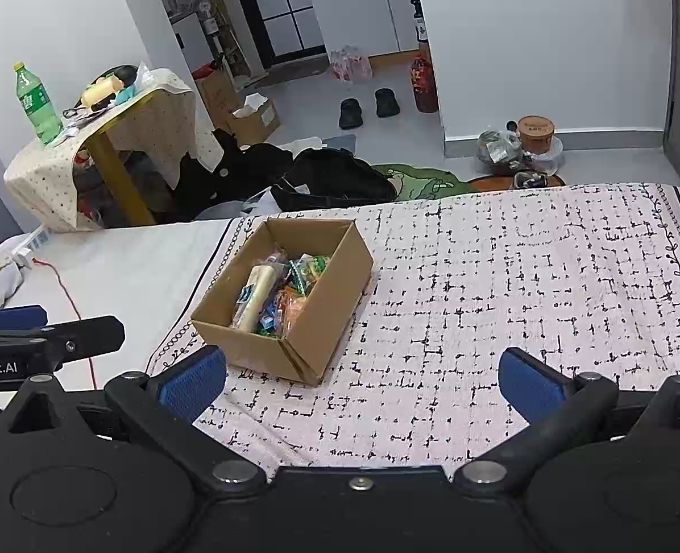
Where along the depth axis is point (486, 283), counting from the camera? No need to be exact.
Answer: 54 centimetres
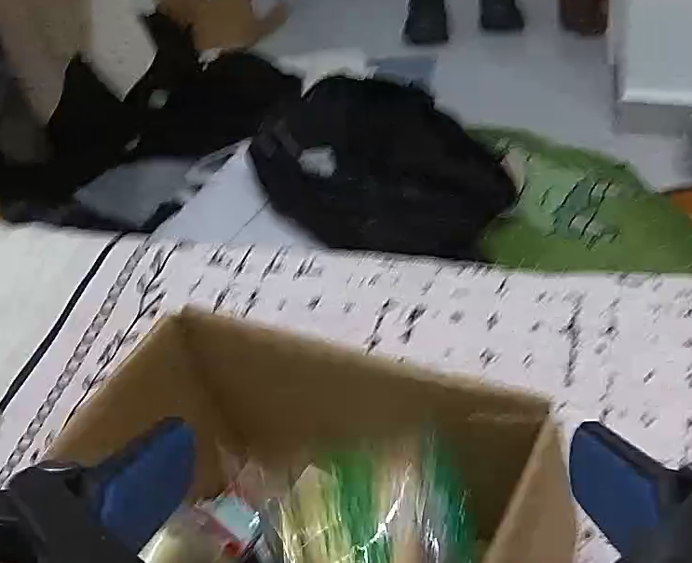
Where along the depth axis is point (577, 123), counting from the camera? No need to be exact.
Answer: 129 centimetres
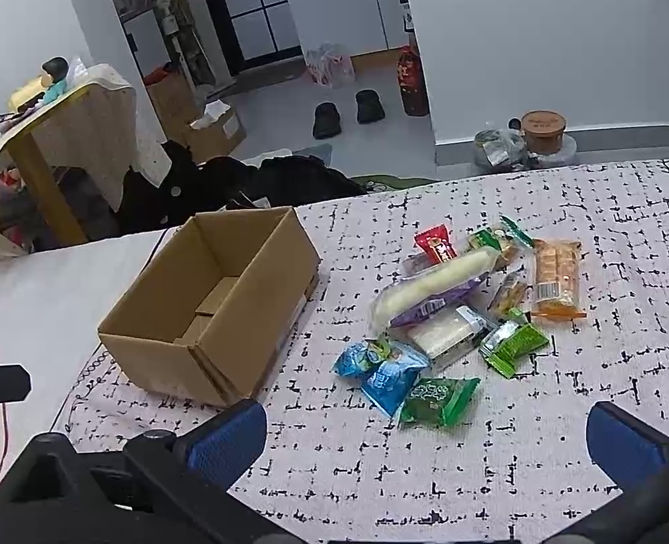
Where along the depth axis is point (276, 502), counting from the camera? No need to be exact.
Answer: 37 centimetres
